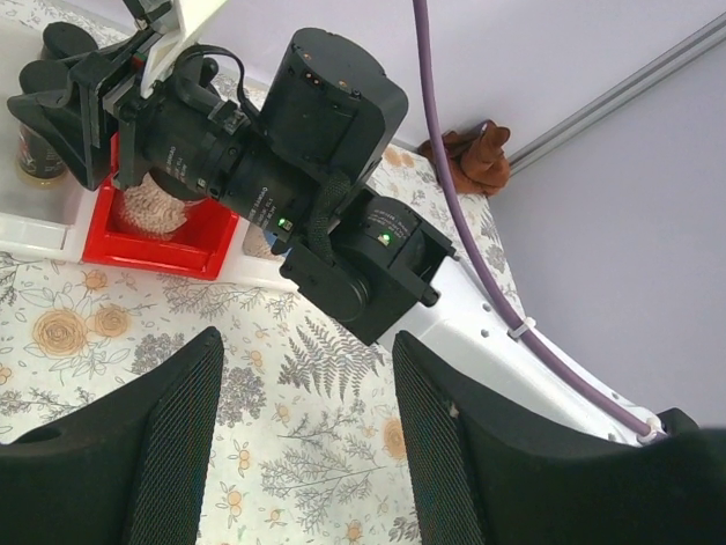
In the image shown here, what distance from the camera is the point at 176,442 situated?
0.094m

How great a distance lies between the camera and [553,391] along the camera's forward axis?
0.957 feet

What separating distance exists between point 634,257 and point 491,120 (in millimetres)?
325

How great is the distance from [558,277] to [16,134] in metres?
0.850

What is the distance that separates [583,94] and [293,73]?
0.783m

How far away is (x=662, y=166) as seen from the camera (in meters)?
0.832

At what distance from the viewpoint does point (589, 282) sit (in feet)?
2.924

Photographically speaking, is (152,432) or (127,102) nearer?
(152,432)

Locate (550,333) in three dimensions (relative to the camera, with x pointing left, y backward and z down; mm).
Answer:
(-336, -929, 111)

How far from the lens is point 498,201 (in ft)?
3.412

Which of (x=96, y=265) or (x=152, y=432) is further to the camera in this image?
(x=96, y=265)

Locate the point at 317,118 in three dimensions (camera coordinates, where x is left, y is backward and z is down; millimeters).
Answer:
(24, -256, -79)

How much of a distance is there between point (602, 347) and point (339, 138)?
0.753 meters

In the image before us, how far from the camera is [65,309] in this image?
1.257 ft

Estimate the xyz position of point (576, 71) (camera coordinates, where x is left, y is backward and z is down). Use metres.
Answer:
(-0.338, -0.826, -0.322)

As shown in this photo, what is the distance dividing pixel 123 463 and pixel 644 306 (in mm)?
895

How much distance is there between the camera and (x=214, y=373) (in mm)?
132

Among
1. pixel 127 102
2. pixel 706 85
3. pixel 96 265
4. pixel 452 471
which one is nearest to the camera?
pixel 452 471

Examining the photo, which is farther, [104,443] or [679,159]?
[679,159]

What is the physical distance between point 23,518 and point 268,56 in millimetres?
699

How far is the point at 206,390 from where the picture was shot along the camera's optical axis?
0.395ft

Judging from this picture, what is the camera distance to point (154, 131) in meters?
0.279

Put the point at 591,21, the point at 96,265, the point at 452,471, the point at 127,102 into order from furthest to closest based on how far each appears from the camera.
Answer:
the point at 591,21 > the point at 96,265 > the point at 127,102 > the point at 452,471
